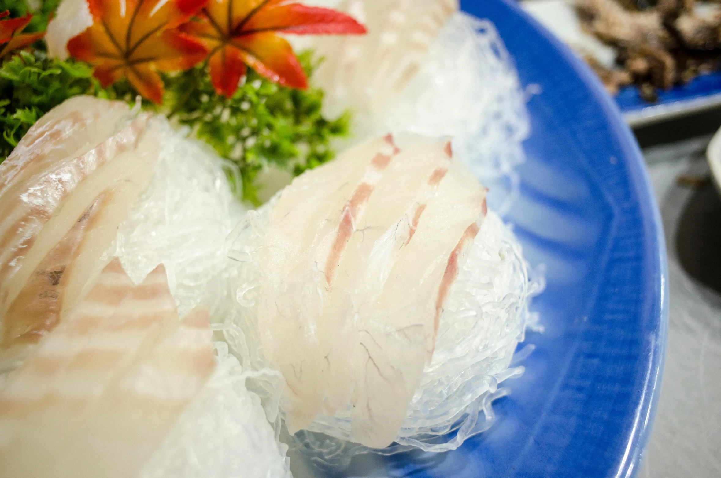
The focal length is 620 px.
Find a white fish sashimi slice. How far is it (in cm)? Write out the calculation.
Pixel: (310, 266)
Edge pixels: (288, 427), (347, 151)
Size in the image = √((347 - 288)² + (427 - 151)²) = 282 px
Actual size ≈ 6.8 cm
Depth = focal length × actual size / size in the image = 620 × 6.8 / 282 = 15.0 cm
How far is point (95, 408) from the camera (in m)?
0.128
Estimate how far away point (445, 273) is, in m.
0.146
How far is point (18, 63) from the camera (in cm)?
16.5
